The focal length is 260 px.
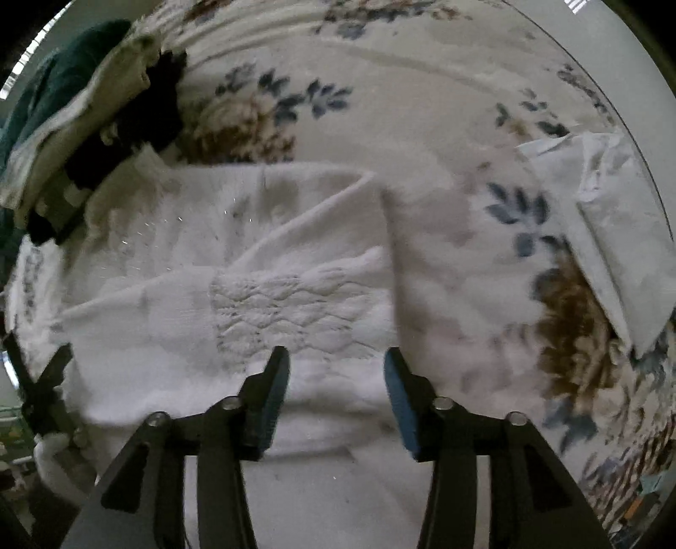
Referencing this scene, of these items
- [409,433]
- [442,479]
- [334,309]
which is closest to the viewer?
[442,479]

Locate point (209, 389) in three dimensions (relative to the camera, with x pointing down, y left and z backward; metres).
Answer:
(0.063, 0.076, -0.135)

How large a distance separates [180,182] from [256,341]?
0.138 meters

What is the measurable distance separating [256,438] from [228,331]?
8.5 centimetres

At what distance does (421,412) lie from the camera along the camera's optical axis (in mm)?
74

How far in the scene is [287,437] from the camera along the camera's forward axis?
130mm

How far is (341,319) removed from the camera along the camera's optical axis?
0.136 meters

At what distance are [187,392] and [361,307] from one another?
0.121 m

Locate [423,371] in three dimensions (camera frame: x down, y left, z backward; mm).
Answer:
(53, -54, -147)

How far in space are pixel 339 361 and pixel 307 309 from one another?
0.033 meters

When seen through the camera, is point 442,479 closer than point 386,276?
Yes

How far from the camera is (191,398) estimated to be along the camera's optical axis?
13.2 centimetres

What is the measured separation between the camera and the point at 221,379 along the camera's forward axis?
5.38 inches

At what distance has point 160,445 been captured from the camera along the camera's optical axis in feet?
0.169

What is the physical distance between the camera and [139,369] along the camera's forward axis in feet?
0.449

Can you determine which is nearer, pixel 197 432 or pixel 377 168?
pixel 197 432

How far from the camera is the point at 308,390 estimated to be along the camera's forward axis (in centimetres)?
13.0
